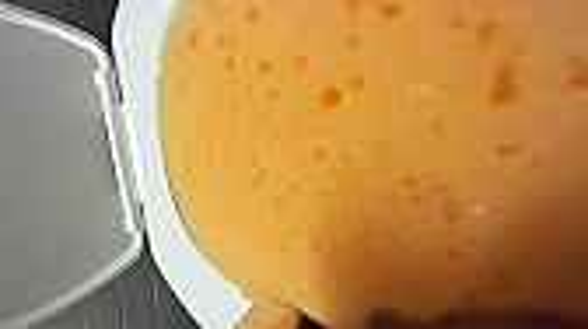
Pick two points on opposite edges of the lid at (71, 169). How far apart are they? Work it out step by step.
True size ≈ 32.3 cm
Edges: (71, 29), (71, 302)
Size in the image = 302 − 29 = 273 px
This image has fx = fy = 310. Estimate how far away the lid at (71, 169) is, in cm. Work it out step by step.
Distance = focal length × true size ÷ size in the image = 310 × 32.3 ÷ 273 = 36.7 cm
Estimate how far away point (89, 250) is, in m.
0.386
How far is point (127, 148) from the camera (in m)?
0.362
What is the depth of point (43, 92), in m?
0.354
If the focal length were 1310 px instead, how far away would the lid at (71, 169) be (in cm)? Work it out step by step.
Distance = focal length × true size ÷ size in the image = 1310 × 32.3 ÷ 273 = 155.0 cm
